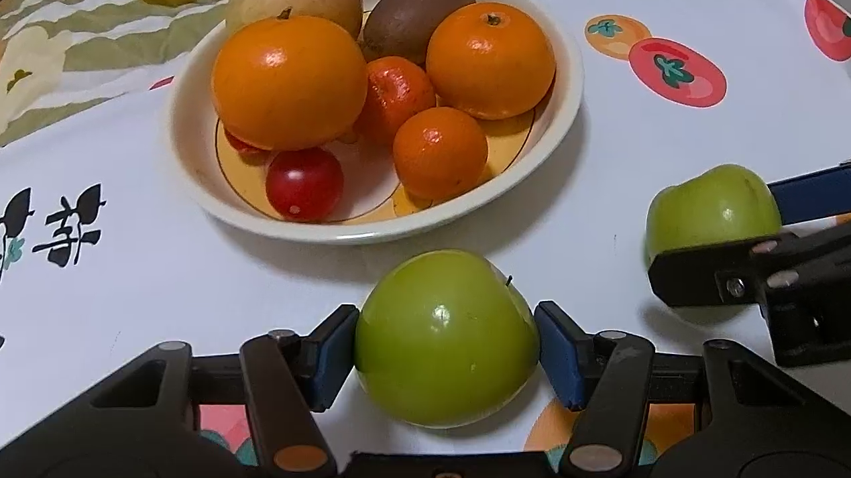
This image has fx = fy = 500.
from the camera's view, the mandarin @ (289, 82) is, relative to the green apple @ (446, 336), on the left.
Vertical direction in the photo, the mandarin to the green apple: down.
